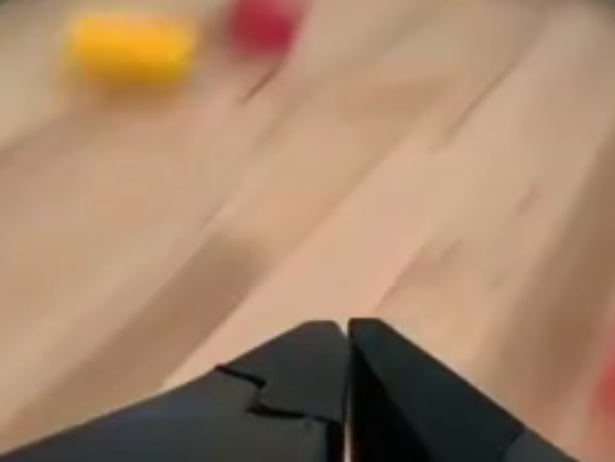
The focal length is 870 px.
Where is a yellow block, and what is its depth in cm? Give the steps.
Pixel: (132, 49)
Endpoints: (71, 44), (190, 54)
Size in the image = sqrt((190 - 71)**2 + (54 - 44)**2) = 119 px
Actual size ~ 6.0 cm
Distance from the camera = focal length * actual size / size in the image = 870 * 6.0 / 119 = 43.9 cm
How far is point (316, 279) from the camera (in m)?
0.377
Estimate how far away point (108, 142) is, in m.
0.412
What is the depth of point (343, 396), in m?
0.083
